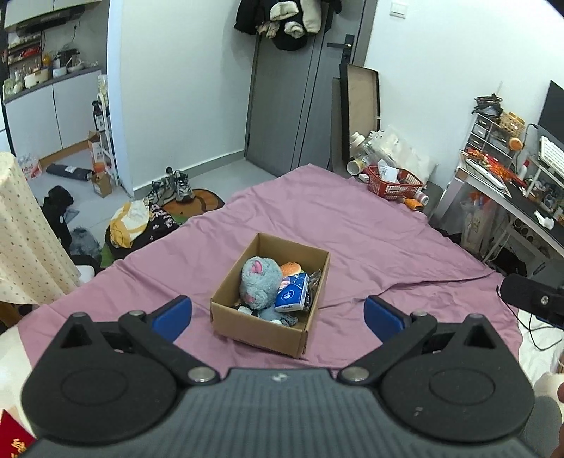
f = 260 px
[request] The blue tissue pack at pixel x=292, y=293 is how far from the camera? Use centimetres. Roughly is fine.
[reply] I'd estimate 43cm.
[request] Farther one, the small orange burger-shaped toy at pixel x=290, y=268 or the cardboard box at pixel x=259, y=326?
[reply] Looks like the small orange burger-shaped toy.
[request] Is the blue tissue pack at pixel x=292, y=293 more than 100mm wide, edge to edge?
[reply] no
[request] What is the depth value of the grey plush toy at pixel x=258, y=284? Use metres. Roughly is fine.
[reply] Somewhere near 0.44m.
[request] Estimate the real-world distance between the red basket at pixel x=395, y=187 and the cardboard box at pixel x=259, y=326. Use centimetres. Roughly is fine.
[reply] Roughly 71cm in a straight line.
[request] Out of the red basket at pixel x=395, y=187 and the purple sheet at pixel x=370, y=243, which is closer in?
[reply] The purple sheet sits closer.
